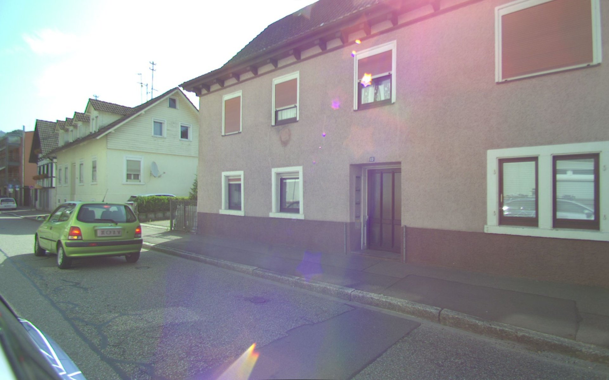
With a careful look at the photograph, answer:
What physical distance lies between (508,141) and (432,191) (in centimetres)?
160

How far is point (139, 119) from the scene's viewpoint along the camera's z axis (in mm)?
20666

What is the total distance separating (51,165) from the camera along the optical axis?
102ft

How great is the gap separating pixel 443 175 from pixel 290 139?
4295mm

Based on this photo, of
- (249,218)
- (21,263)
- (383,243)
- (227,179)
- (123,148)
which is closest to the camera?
(21,263)

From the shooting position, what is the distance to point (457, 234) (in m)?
6.19

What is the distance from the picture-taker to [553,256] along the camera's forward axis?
5.26 m

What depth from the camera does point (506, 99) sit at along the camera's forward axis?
5.72 m

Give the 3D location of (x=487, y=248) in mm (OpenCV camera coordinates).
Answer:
(3451, 1063, 5825)

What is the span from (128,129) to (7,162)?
1706 inches

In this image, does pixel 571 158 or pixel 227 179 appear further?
pixel 227 179

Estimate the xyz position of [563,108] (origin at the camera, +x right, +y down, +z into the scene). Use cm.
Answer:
(433, -129, 520)

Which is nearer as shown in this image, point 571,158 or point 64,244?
point 571,158

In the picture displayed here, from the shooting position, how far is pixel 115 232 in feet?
22.2

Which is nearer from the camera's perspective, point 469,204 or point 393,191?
point 469,204

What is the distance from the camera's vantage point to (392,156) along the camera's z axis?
23.2 ft

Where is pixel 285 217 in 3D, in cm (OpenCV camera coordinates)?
(-41, 82, 922)

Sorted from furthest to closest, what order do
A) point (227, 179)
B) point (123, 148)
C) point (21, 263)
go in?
1. point (123, 148)
2. point (227, 179)
3. point (21, 263)

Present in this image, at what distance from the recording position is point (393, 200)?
30.5 feet

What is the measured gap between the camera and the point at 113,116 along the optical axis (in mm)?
20961

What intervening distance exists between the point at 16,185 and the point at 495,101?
5456cm

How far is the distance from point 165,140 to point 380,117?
728 inches

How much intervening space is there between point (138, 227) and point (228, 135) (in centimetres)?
479
